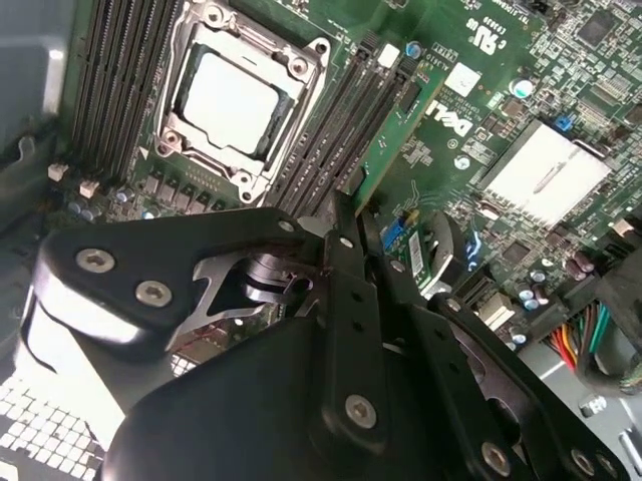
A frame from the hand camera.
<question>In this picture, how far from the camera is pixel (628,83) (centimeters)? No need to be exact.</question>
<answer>18cm.</answer>
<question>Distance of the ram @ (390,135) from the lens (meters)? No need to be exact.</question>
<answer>Maybe 0.17m.</answer>
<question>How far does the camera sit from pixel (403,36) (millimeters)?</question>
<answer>Depth: 186mm.</answer>
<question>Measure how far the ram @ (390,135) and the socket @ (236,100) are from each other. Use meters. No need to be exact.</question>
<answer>About 0.09m, straight-line.</answer>
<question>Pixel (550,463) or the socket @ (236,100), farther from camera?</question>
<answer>The socket @ (236,100) sits farther back.</answer>
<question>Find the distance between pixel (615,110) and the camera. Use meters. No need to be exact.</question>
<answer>Depth: 0.19m.</answer>
